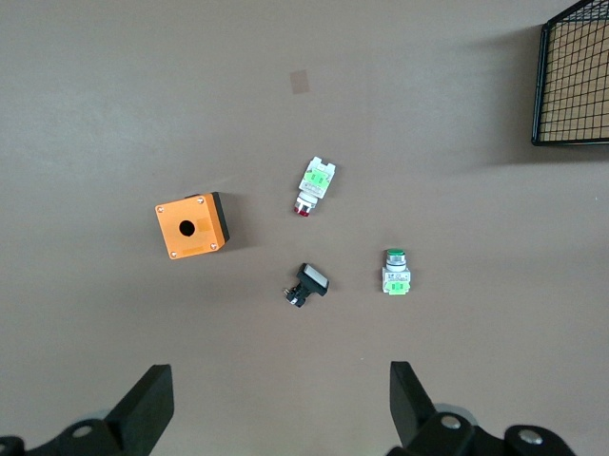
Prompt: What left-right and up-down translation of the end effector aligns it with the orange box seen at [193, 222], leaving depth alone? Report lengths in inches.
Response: left 5.6 inches, then up 1.8 inches

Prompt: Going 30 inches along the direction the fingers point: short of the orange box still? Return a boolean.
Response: false

